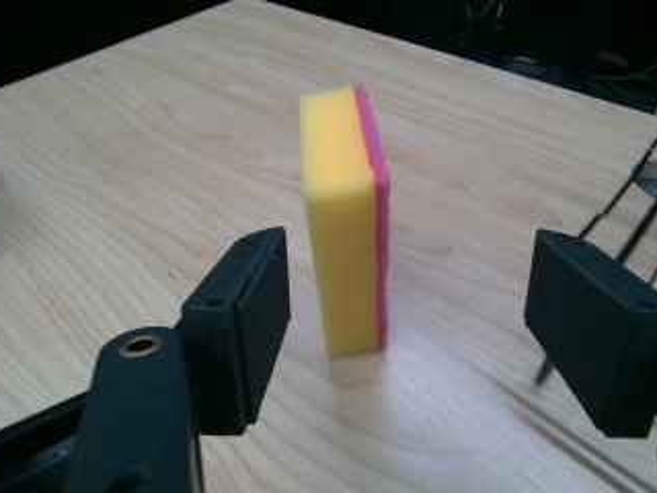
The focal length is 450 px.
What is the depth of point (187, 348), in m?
0.071
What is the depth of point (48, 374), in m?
0.223
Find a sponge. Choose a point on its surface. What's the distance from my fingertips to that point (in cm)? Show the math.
Where the fingertips would meet: at (408, 272), depth ≈ 11.2 cm
Sponge: at (343, 224), depth ≈ 15.8 cm
Ahead = object depth - fingertip depth = 15.8 - 11.2 = 4.6 cm
Right of the fingertips ≈ -1.9 cm
Down from the fingertips ≈ -1.4 cm
Straight-line distance = sqrt(ahead^2 + right^2 + down^2) = sqrt(4.6^2 + (-1.9)^2 + (-1.4)^2) = 5.2 cm
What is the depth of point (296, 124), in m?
0.376
